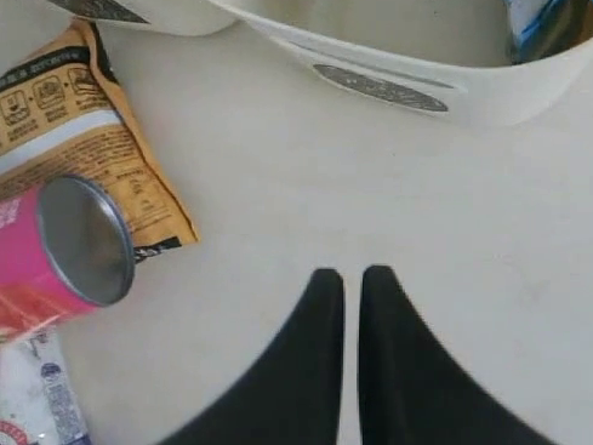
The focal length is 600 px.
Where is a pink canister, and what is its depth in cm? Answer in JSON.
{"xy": [50, 249], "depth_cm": 27.0}
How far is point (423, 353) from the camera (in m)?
0.09
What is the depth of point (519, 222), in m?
0.32
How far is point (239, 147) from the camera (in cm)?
36.2
